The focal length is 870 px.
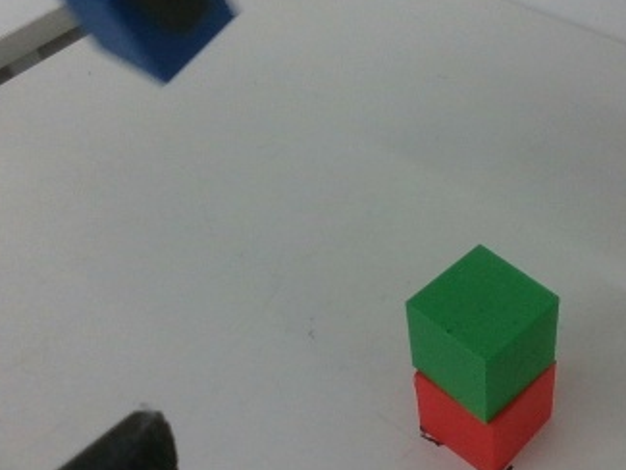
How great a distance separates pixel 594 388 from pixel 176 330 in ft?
0.816

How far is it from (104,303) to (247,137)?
0.164 meters

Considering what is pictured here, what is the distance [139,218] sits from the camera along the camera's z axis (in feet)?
2.003

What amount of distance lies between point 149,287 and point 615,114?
34.4 centimetres

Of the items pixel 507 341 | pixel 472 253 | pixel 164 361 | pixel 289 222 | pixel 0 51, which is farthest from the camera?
pixel 0 51

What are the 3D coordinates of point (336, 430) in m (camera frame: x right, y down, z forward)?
(0.013, 0.106, 0.473)

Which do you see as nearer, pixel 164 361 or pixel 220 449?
pixel 220 449

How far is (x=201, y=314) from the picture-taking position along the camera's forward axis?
54.4 cm

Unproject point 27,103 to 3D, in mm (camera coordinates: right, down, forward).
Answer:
(-225, -105, 722)

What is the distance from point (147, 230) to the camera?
1.976 feet

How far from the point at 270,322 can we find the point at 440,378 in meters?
0.150

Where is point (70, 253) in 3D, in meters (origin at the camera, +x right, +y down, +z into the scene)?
(-0.160, 0.012, 0.600)

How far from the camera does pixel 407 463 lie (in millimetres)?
452

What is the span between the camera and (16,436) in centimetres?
50.9

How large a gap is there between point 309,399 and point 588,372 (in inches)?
6.15

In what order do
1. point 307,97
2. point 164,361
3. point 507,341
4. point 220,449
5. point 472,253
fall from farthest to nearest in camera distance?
point 307,97, point 164,361, point 220,449, point 472,253, point 507,341

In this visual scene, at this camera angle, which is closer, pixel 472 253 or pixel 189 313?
pixel 472 253

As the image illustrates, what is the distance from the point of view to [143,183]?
63.3cm

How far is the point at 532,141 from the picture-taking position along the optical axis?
0.602 metres

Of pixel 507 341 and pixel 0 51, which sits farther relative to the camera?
pixel 0 51

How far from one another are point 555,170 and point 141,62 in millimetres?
319

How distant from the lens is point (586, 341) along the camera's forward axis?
1.591 ft

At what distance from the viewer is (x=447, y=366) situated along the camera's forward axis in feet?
1.294
